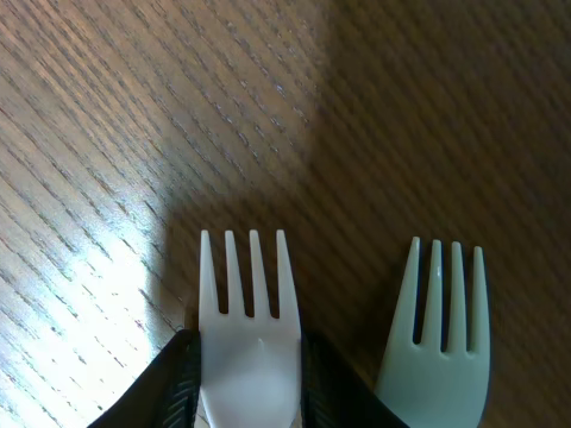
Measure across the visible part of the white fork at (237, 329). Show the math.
Physical size ≈ 2.4 cm
Edge pixels: (200, 329), (300, 329)
Apparent size = 300 - 200 = 100 px
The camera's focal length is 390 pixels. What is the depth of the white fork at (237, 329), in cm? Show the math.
Depth = focal length · physical size / apparent size = 390 · 2.4 / 100 = 9.4 cm
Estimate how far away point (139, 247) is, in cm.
9.2
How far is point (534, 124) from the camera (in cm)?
8.7
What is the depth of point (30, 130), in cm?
8.8
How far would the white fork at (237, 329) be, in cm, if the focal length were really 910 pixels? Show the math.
Depth = focal length · physical size / apparent size = 910 · 2.4 / 100 = 21.8 cm
